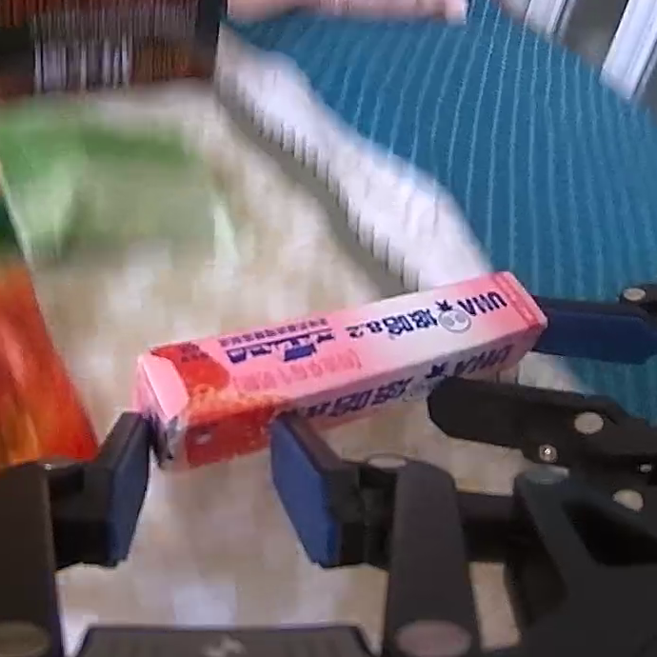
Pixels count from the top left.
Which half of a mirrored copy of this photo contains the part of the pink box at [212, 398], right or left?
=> right
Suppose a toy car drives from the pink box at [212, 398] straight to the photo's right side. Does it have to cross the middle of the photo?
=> yes
